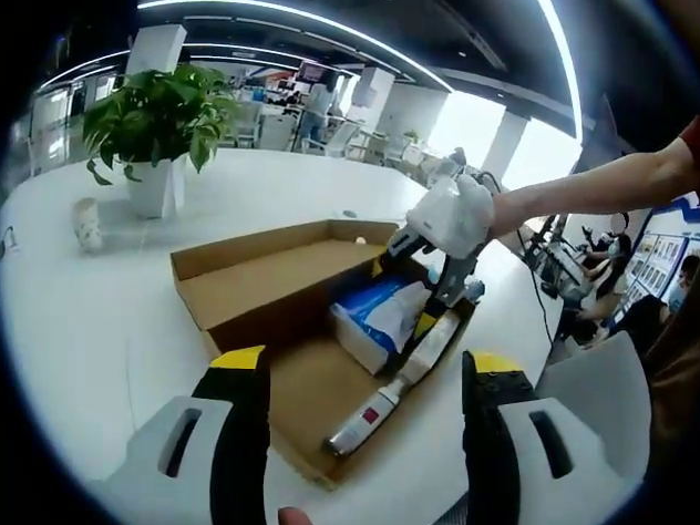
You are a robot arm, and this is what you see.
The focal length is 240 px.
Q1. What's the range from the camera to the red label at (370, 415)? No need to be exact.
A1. Close to 8 in.

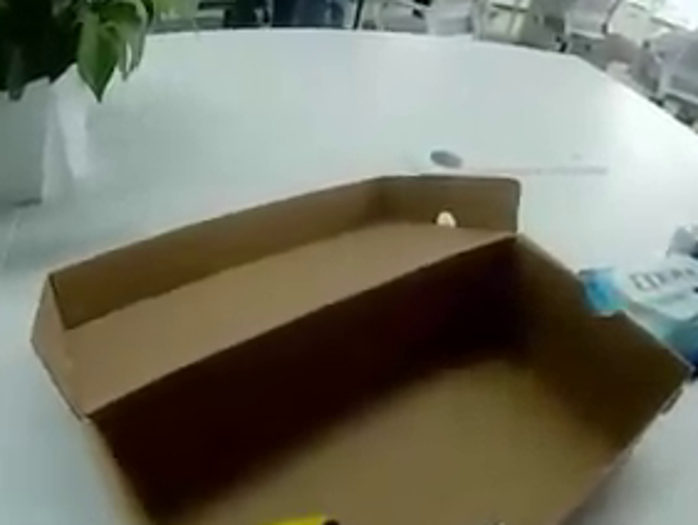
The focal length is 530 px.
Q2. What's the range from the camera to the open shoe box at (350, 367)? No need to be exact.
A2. Close to 12 in.

